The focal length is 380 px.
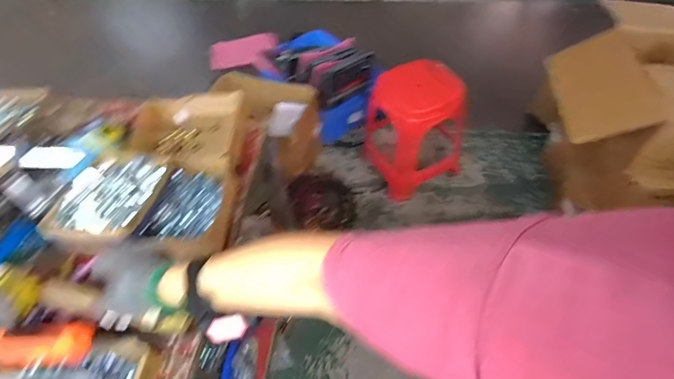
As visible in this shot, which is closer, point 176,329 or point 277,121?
point 176,329

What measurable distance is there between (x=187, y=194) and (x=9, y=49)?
6.663 ft

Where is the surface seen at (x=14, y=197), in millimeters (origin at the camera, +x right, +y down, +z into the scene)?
(-546, 14, 646)

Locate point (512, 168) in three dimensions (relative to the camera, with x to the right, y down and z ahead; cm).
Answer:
(79.6, -9.6, 173.4)

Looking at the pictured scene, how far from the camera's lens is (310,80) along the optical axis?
1562 millimetres

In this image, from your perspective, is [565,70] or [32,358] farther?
[565,70]

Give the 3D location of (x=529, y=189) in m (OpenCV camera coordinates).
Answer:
(0.814, 0.001, 1.609)

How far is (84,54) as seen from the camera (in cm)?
211.4

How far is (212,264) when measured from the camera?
38.8 centimetres

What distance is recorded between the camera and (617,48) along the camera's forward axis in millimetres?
1178

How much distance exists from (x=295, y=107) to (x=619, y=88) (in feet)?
3.702

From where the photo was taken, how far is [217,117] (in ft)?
2.699

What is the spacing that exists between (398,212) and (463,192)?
0.290m

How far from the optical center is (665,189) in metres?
1.075

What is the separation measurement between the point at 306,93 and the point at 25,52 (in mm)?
1589

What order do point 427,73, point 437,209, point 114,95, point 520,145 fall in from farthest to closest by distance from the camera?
1. point 114,95
2. point 520,145
3. point 437,209
4. point 427,73

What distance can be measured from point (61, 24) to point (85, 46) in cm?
14.2

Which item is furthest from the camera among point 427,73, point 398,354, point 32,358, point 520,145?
point 520,145

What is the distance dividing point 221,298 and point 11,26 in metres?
2.346

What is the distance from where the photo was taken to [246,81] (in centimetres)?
161.7

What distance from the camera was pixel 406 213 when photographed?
158.9cm

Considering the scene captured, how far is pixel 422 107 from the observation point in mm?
1502
